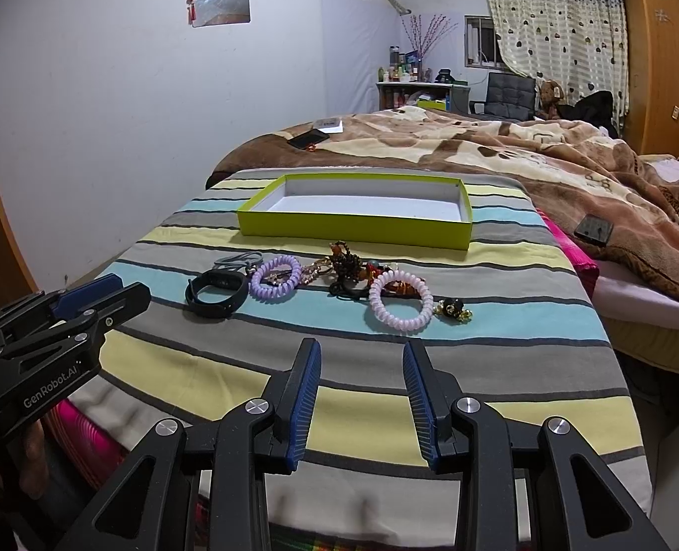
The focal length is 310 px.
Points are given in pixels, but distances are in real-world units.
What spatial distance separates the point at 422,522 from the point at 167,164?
176.0 cm

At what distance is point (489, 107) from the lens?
2096 millimetres

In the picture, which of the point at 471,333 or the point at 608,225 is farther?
the point at 608,225

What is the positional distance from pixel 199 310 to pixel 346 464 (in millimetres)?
182

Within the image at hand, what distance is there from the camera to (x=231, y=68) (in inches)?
55.50

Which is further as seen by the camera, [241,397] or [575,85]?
[575,85]

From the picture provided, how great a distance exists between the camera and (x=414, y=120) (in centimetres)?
141.3

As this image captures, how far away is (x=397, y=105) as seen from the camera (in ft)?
8.154

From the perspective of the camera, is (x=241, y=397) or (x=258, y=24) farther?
(x=258, y=24)

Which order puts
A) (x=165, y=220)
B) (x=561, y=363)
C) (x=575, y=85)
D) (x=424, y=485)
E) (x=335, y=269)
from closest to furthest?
(x=424, y=485) < (x=561, y=363) < (x=335, y=269) < (x=165, y=220) < (x=575, y=85)

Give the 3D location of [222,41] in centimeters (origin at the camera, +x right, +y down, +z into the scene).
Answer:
(-69.4, -132.3, 127.8)

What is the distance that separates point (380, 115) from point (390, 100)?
4.798 feet

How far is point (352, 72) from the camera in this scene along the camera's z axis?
212.1 centimetres

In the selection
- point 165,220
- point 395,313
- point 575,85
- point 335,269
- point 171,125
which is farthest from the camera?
point 575,85

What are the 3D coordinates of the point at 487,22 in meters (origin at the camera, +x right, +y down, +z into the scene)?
(1.262, -2.254, 1.771)

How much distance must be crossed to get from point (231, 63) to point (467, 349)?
1.898 m

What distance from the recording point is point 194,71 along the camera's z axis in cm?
126.0

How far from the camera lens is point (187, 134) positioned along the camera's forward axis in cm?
140.6

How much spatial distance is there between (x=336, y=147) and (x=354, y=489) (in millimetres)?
996

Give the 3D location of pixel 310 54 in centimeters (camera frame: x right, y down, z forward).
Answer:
(-23.3, -156.8, 176.0)

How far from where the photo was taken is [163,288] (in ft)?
0.978

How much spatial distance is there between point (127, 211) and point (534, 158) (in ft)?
6.024

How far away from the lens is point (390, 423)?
0.163 metres
